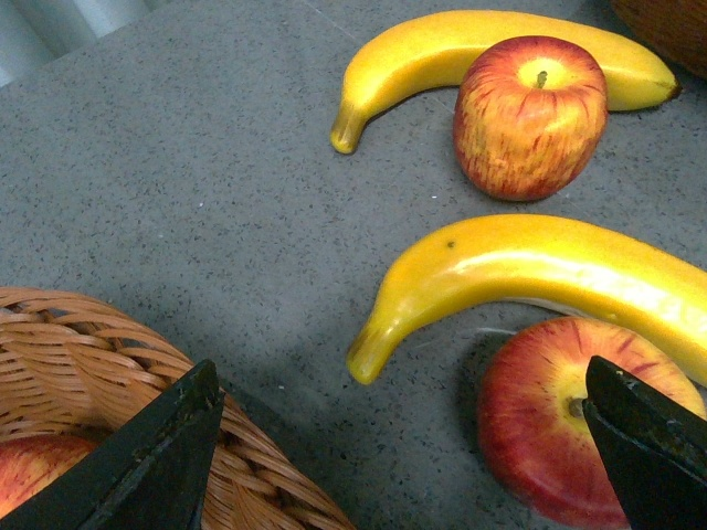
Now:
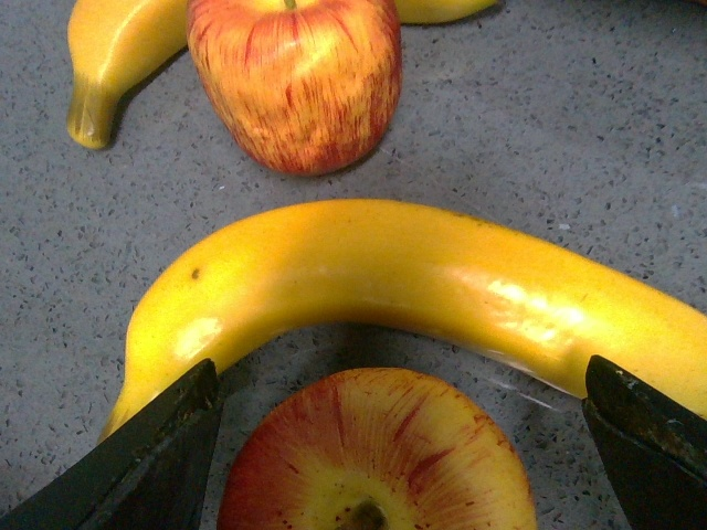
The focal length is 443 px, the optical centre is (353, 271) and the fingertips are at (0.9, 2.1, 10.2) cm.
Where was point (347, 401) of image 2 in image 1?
[583, 328]
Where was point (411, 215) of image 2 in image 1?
[604, 235]
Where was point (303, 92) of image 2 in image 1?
[547, 141]
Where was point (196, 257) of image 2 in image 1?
[449, 235]
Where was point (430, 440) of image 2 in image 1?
[643, 355]
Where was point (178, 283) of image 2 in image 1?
[437, 248]
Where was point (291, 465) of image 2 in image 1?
[545, 358]
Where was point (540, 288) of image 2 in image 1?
[699, 298]
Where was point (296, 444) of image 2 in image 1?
[549, 347]
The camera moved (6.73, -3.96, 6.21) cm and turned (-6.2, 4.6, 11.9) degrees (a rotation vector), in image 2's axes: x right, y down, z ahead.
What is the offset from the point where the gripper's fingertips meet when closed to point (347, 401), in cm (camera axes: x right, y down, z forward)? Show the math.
Match in image 1: (583, 328)
Lens distortion: small
Corrected for the turn = (583, 328) rotated by (6.2, -4.6, -11.9) degrees = (541, 236)
Parallax in x = 541 - 347 = 194 px
Pixels from centre = 541 - 353 = 188 px
Depth = (focal length * move right - pixels from centre * move ahead) / parallax = (443 * 6.73 - 188 * 6.21) / 194 = (2981.39 - 1167.48) / 194 = 1813.91 / 194 = 9.4 cm
Right of the camera = (x - centre x) * depth / focal length = (347 - 353) * 9.4 / 443 = -0.1 cm
Down from the camera = (y - centre y) * depth / focal length = (401 - 271) * 9.4 / 443 = 2.8 cm
Offset = (right, down, depth) - fingertips = (-0.1, 2.8, 9.4) - (0.9, 2.1, 10.2) = (-1.0, 0.7, -0.8) cm
Between the fingers? yes
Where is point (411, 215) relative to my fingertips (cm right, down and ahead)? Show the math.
Match in image 1: (604, 235)
Lens distortion: small
Corrected for the turn = (604, 235) rotated by (6.2, -4.6, -11.9) degrees = (546, 142)
Parallax in x = 546 - 411 = 135 px
Pixels from centre = 546 - 353 = 193 px
Depth = (focal length * move right - pixels from centre * move ahead) / parallax = (443 * 6.73 - 193 * 6.21) / 135 = (2981.39 - 1198.53) / 135 = 1782.86 / 135 = 13.2 cm
Right of the camera = (x - centre x) * depth / focal length = (411 - 353) * 13.2 / 443 = 1.7 cm
Down from the camera = (y - centre y) * depth / focal length = (215 - 271) * 13.2 / 443 = -1.7 cm
Offset = (right, down, depth) - fingertips = (1.7, -1.7, 13.2) - (0.9, 2.1, 10.2) = (0.8, -3.8, 3.0) cm
Between the fingers? no
